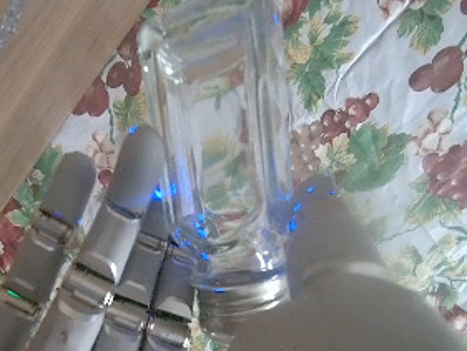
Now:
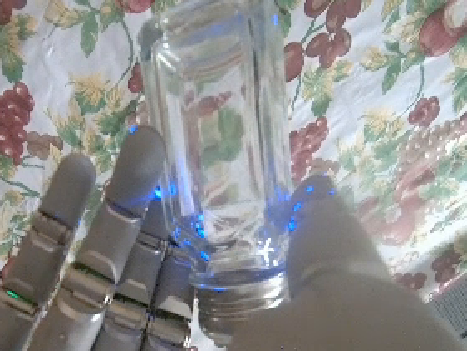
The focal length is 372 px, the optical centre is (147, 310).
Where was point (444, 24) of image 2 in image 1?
out of view
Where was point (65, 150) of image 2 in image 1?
hidden
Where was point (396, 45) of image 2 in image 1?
out of view
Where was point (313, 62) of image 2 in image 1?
out of view
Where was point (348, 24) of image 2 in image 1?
out of view
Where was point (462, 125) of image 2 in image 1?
out of view
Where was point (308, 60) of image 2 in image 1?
out of view
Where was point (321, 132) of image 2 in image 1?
out of view
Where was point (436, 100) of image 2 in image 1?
out of view
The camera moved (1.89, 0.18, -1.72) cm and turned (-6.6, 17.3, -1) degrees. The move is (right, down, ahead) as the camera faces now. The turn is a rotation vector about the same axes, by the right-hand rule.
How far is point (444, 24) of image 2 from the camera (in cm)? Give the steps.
Match in image 1: out of view, so can't triangulate
Depth by eye ≈ 49.9 cm
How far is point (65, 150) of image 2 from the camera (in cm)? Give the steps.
Match in image 1: hidden, so can't triangulate
Depth by eye ≈ 51.3 cm
